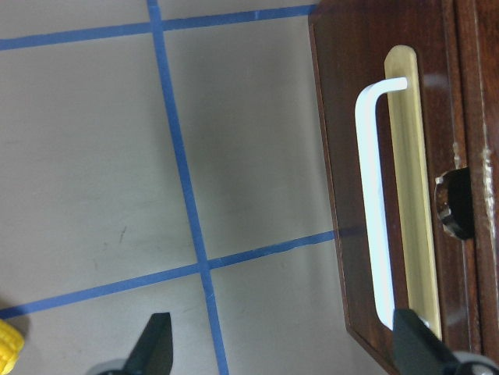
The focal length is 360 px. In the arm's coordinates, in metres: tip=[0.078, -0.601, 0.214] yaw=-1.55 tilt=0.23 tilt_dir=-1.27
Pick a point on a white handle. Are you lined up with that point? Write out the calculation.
White handle: at (368, 98)
Where the gripper would land: (218, 235)
Gap right in the picture ≈ 0.073 m
Gap up in the picture ≈ 0.108 m
Picture right, in the arm's axes = (cos(yaw), sin(yaw)) = (cos(-1.55), sin(-1.55)) = (0.021, -1.000)
Picture up, in the arm's axes = (-sin(yaw), cos(yaw)) = (1.000, 0.021)
Move = gap right × picture right + gap up × picture up = 0.073 × (0.021, -1.000) + 0.108 × (1.000, 0.021) = (0.110, -0.071) m
New position = tip + move = (0.078, -0.601) + (0.110, -0.071) = (0.188, -0.672) m
Distance to move = √(0.110² + (-0.071)²) = 0.131 m
Lined up (within 0.02 m)? 0.131 ≥ 0.02, so no
